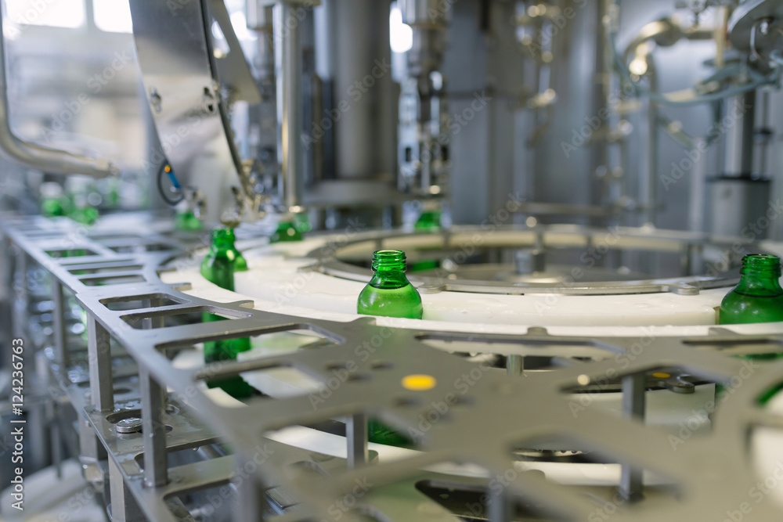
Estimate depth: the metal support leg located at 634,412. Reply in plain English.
Measured from the camera, the metal support leg located at 634,412 is 2.1 ft away.
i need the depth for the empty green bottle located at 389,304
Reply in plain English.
The empty green bottle located at 389,304 has a depth from the camera of 2.6 ft.
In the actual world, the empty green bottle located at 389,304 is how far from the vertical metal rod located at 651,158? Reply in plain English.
In the real scene, the empty green bottle located at 389,304 and the vertical metal rod located at 651,158 are separated by 3.6 ft, point to point.
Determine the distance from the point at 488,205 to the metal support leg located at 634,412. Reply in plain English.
Taking depth into account, the point at 488,205 and the metal support leg located at 634,412 are 4.4 ft apart.
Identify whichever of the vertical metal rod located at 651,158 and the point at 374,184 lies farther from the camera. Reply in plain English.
Looking at the vertical metal rod located at 651,158 and the point at 374,184, the one further back is the vertical metal rod located at 651,158.
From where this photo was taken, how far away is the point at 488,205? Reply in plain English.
Seen from the camera, the point at 488,205 lies at a depth of 6.4 ft.
